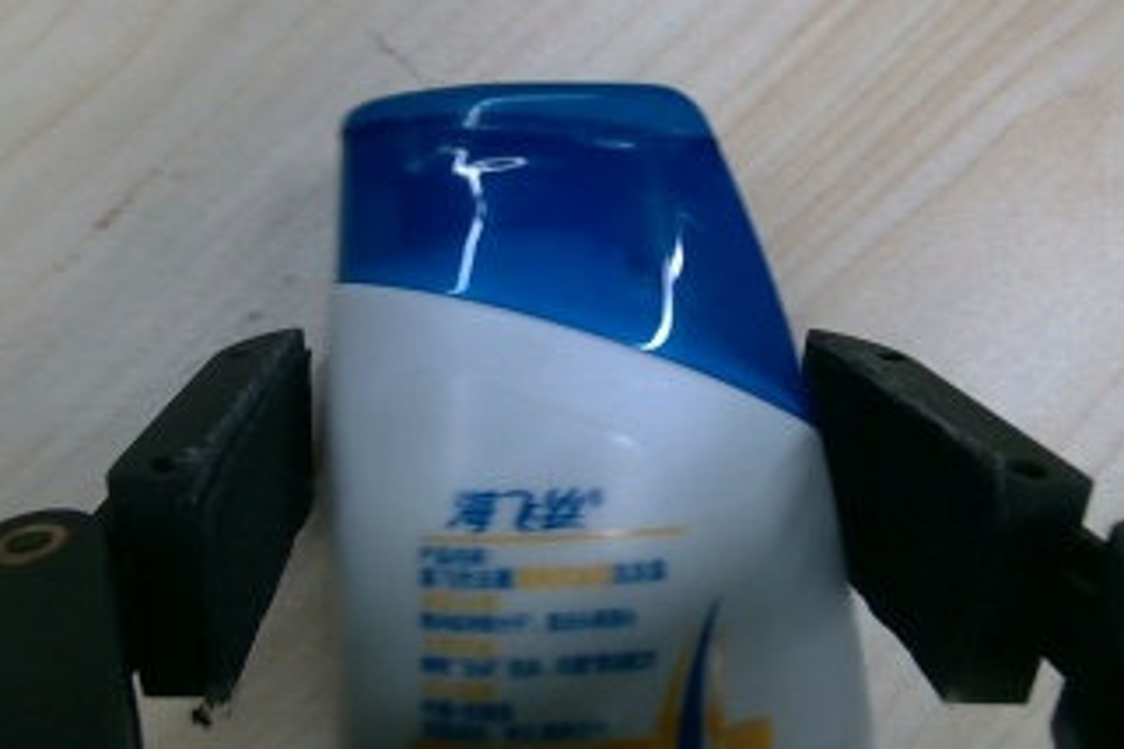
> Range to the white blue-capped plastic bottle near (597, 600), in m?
0.071m
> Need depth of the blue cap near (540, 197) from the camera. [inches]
3.0in
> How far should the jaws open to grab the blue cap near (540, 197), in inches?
1.0in
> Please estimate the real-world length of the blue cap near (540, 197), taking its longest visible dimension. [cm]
4.6cm
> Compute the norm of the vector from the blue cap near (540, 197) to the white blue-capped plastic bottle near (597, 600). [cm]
3.9cm
